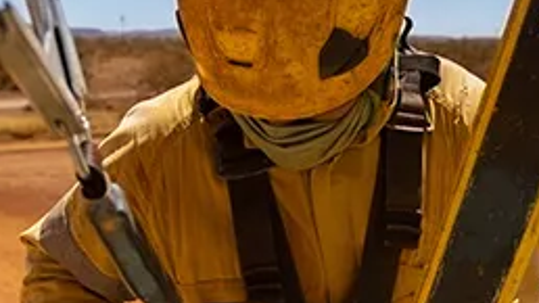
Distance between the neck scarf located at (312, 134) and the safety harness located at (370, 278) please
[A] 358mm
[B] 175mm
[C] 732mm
B
